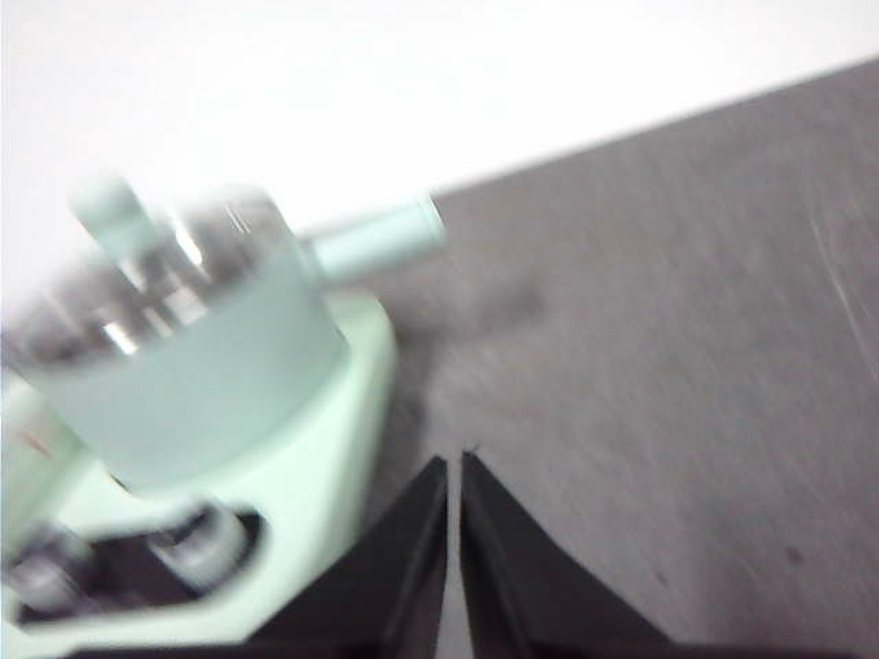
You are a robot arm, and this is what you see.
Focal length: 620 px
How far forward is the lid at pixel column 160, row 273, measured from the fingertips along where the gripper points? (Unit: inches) 8.3
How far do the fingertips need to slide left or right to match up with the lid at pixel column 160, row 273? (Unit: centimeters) 15.3 to the left
